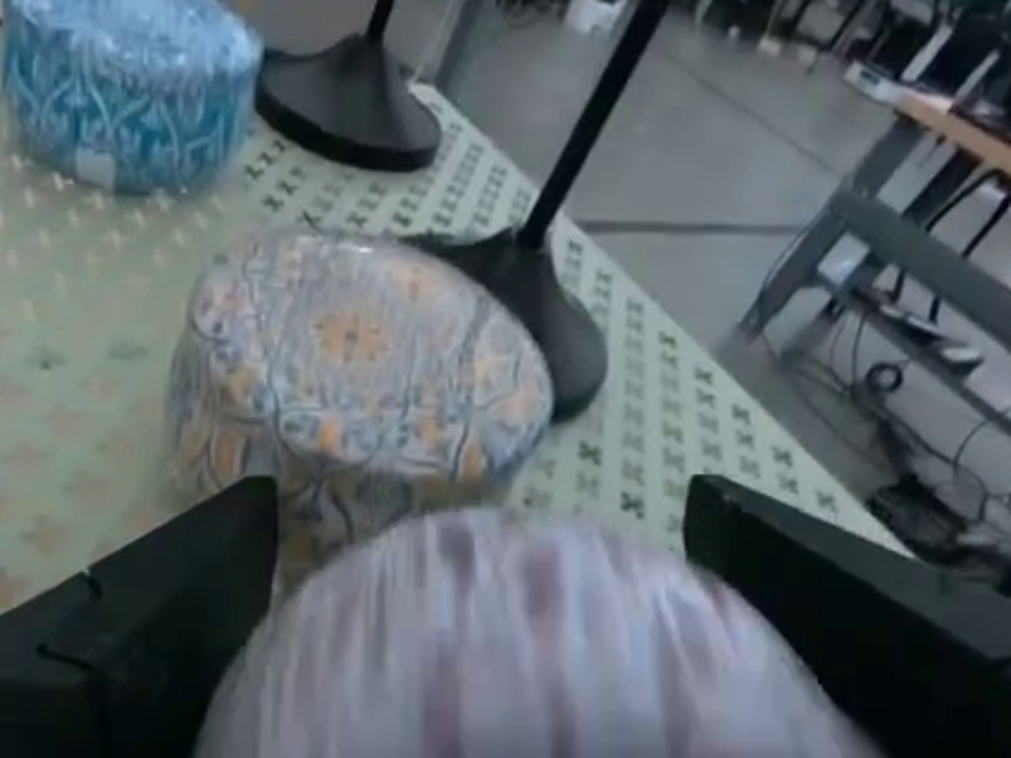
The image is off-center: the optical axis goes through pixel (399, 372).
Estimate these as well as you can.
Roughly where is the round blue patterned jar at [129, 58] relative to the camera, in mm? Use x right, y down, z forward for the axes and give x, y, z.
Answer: (-61, -71, 171)
